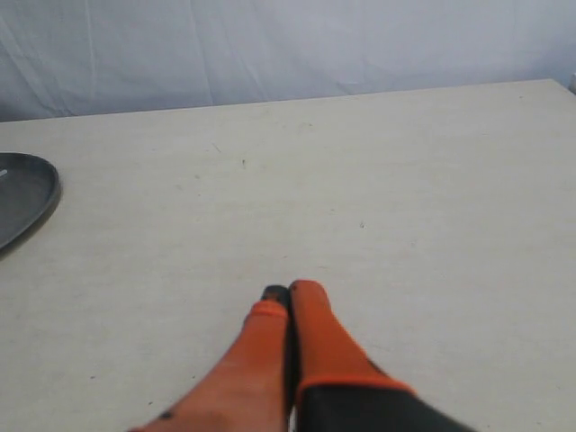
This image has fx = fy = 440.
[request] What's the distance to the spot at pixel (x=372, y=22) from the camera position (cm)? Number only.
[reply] 62.8
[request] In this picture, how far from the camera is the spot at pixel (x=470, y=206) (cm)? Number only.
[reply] 43.5
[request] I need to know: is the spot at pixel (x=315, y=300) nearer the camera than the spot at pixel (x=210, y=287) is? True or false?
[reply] True
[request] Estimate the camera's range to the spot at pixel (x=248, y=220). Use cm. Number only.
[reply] 44.5
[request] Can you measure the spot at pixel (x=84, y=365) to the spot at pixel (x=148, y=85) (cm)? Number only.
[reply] 47.9
